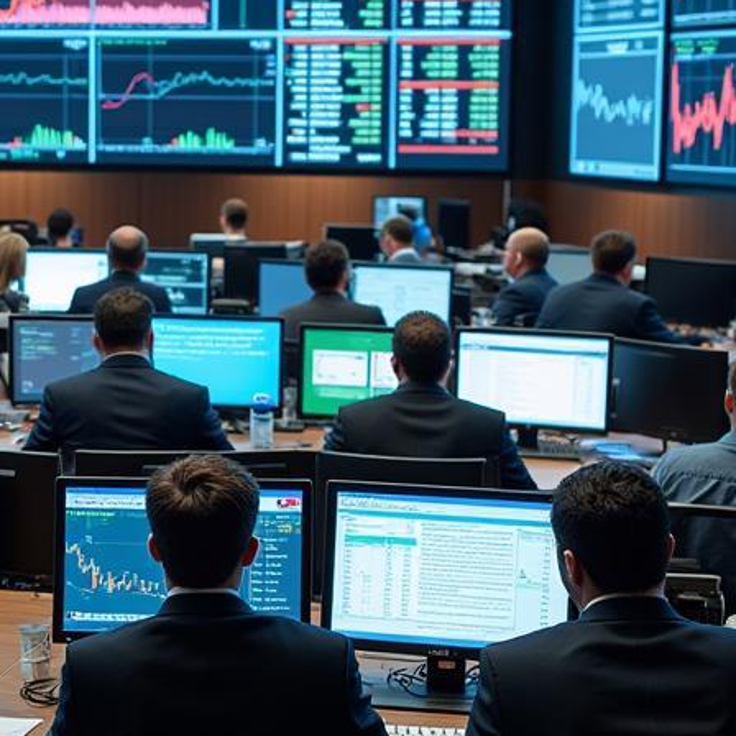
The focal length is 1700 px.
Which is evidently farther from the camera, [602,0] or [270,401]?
[602,0]

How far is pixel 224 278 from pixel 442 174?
11.9 ft

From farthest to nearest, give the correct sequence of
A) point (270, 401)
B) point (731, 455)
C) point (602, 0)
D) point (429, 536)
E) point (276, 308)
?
point (602, 0) > point (276, 308) > point (270, 401) > point (731, 455) > point (429, 536)

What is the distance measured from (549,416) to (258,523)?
2.74 m

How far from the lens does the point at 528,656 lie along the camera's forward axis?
2.69 metres

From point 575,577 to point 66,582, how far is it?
4.06 feet

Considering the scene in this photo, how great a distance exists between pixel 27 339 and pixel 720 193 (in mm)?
5374

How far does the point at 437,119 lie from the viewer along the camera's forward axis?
12.2m

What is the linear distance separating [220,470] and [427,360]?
206 cm

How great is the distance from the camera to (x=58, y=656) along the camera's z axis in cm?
381

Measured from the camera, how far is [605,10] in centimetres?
1154

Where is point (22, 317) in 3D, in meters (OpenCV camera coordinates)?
(-1.36, -0.20, 6.61)

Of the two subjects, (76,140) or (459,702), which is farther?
(76,140)

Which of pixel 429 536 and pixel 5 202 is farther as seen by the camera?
pixel 5 202

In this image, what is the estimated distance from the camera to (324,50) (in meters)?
12.2

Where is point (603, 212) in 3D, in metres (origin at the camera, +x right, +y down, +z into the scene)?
(1.57, -1.04, 11.70)

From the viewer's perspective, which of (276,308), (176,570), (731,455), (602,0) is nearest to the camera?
(176,570)

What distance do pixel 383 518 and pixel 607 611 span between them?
90 centimetres

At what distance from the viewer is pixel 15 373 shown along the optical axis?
664 cm

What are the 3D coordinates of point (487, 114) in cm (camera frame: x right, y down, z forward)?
(83, -179, 1221)

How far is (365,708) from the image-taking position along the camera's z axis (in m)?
2.82

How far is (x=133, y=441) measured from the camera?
16.1 ft

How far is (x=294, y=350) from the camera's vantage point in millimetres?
7096
